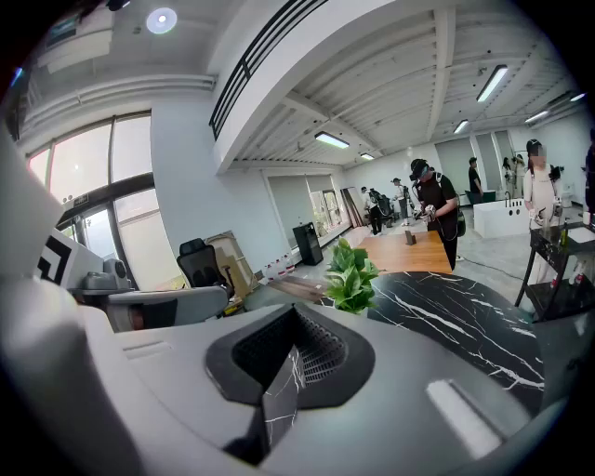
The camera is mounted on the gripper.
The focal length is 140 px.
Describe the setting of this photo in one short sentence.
It is a large indoor workspace with high ceilings, big windows and several people.
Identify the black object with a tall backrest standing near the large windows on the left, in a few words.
A black office chair
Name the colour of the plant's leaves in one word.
Green
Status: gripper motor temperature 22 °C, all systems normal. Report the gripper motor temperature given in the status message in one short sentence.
The gripper motor temperature is 22 °C.
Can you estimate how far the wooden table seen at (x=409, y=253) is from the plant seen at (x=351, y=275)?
1.19 meters
